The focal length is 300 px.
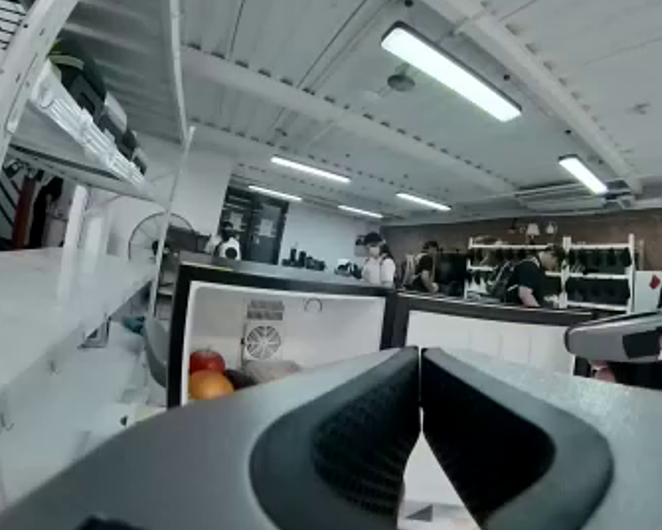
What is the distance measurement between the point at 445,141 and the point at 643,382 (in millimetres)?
3576

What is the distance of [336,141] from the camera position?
149.31 inches

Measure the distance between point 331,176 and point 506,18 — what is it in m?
3.239

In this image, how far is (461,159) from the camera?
3.553 m

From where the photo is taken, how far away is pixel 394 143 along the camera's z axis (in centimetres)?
329.5

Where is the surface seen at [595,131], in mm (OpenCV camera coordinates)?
(2438, -1189, 1883)

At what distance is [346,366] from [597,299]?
4562 mm

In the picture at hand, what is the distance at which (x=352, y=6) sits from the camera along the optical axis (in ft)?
4.960

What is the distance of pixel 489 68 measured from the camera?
1.706 m

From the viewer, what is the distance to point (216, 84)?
2893mm

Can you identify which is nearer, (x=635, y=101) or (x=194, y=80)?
(x=635, y=101)

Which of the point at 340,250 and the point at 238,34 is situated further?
the point at 340,250

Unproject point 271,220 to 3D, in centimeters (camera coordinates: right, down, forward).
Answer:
(-97.5, -70.2, 494.0)

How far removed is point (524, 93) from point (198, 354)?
272.8cm

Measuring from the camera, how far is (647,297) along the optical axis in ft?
8.078

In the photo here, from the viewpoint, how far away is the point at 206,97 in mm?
3278

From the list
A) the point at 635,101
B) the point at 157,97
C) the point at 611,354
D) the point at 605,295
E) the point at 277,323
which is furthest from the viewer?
the point at 605,295

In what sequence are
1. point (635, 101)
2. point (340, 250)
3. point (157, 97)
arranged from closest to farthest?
point (157, 97), point (635, 101), point (340, 250)

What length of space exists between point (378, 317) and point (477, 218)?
440.2 cm

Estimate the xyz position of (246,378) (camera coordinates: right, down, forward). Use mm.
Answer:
(-181, 237, 639)

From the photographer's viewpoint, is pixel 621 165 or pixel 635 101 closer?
pixel 635 101

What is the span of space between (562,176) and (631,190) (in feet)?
3.320

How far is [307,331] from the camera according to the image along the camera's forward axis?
2.622 feet
